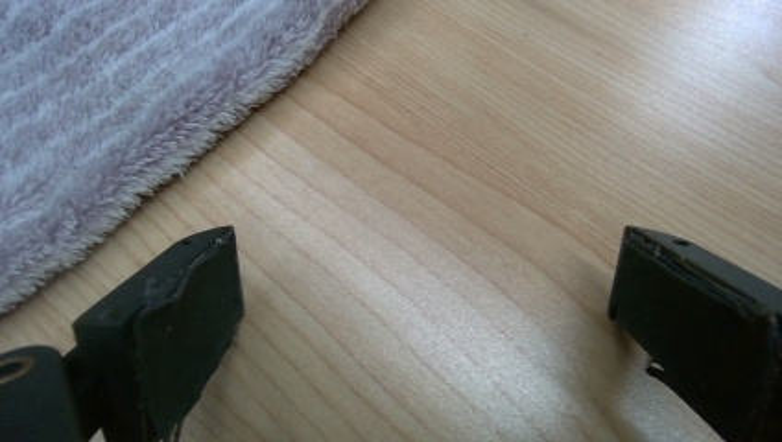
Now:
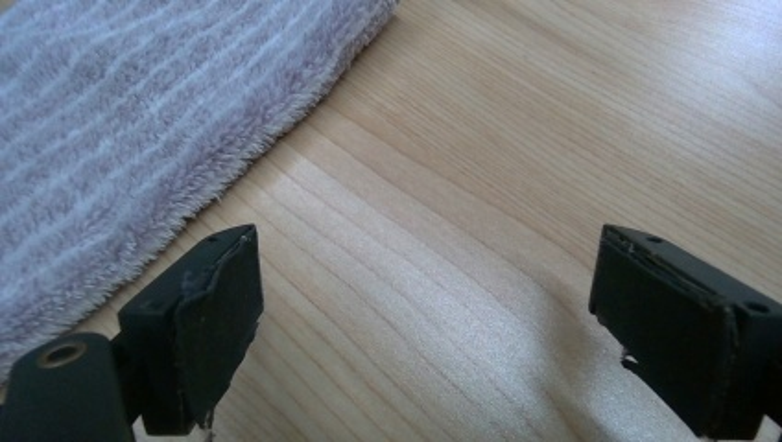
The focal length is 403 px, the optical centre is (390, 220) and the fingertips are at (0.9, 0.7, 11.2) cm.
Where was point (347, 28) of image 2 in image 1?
out of view
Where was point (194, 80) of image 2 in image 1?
[157, 41]
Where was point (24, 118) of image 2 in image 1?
out of view
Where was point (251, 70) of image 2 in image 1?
[224, 33]
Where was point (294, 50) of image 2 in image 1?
[273, 11]
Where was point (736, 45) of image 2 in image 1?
[742, 30]
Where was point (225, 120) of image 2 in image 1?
[192, 84]
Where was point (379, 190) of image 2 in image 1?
[367, 169]
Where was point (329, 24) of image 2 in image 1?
out of view
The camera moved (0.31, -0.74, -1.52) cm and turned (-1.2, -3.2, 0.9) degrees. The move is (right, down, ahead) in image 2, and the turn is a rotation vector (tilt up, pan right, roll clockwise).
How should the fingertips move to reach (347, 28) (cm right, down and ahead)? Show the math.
Match in image 1: out of view, so can't triangulate
Depth: about 14.1 cm
Right of the camera = (x - centre x) * depth / focal length = (347 - 390) * 14.1 / 403 = -1.5 cm
Down from the camera = (y - centre y) * depth / focal length = (28 - 220) * 14.1 / 403 = -6.7 cm
From the fingertips = (right, down, depth) - fingertips = (-1.5, -6.7, 14.1) - (0.9, 0.7, 11.2) = (-2.4, -7.4, 2.9) cm
Would closing now pinch that exact spot? no
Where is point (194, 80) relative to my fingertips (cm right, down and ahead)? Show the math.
Match in image 1: (157, 41)
Lens distortion: small
With the camera's turn undone = (157, 41) rotated by (1.2, 3.2, -0.9) degrees = (181, 40)
Parallax in y = 40 - 80 = -40 px
Pixels from centre = 40 - 220 = -180 px
Depth = (focal length * move down - pixels from centre * move ahead) / parallax = (403 * (-0.74) - (-180) * (-1.52)) / (-40) = (-298.22 - 273.6) / (-40) = -571.82 / (-40) = 14.3 cm
Right of the camera = (x - centre x) * depth / focal length = (194 - 390) * 14.3 / 403 = -7.0 cm
Down from the camera = (y - centre y) * depth / focal length = (80 - 220) * 14.3 / 403 = -5.0 cm
From the fingertips = (right, down, depth) - fingertips = (-7.0, -5.0, 14.3) - (0.9, 0.7, 11.2) = (-7.9, -5.7, 3.1) cm
Would closing now pinch that exact spot? no
